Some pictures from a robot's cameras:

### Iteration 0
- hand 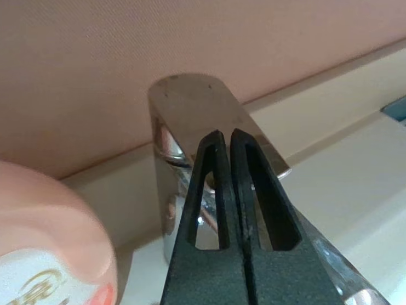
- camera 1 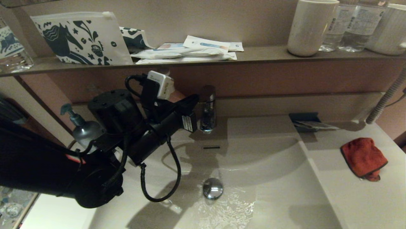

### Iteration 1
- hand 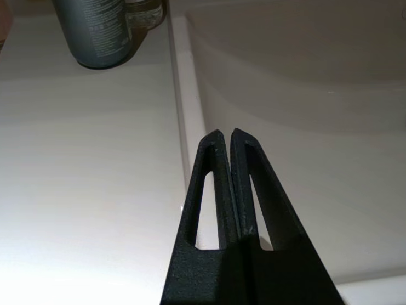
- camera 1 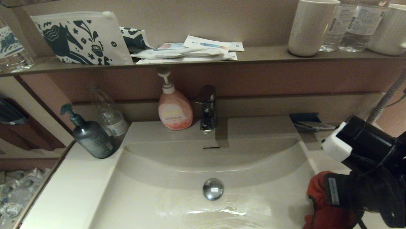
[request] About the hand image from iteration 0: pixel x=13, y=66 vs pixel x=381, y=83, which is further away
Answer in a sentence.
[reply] That would be pixel x=381, y=83.

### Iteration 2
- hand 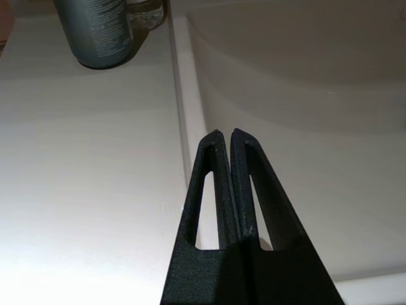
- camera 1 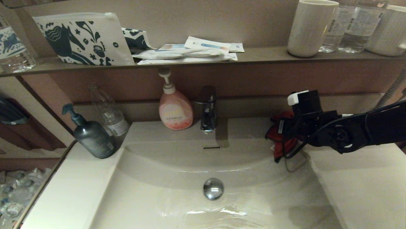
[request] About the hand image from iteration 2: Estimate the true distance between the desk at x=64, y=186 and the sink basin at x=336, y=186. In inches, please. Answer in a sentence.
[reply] That's roughly 11.0 inches.
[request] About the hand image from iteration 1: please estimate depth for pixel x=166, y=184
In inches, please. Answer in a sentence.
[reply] I'd estimate 12.7 inches.
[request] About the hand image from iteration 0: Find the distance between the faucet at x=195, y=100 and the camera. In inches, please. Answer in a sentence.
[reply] I'd estimate 6.7 inches.
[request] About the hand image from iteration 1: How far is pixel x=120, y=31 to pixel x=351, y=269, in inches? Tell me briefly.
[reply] Somewhere around 13.6 inches.
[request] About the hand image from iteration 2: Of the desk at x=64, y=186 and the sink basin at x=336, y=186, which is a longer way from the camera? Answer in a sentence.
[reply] The sink basin is further away.
